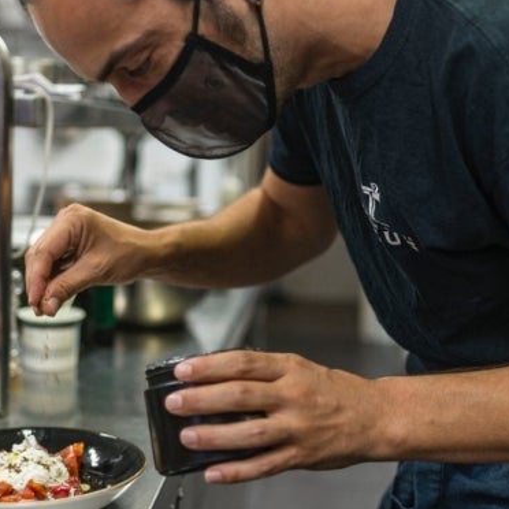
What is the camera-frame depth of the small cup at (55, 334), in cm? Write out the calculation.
Edges: (65, 304), (65, 372)
True span across the line of sight ~ 12.3 cm
Apparent span = 372 - 304 = 68 px
Focal length ~ 930 px
Depth = focal length * true span / apparent span = 930 * 12.3 / 68 = 168.2 cm
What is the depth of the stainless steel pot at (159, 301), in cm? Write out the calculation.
Edges: (116, 287), (196, 302)
True span across the line of sight ~ 18.4 cm
Apparent span = sqrt((196 - 116)**2 + (302 - 287)**2) = 81 px
Depth = focal length * true span / apparent span = 930 * 18.4 / 81 = 211.3 cm
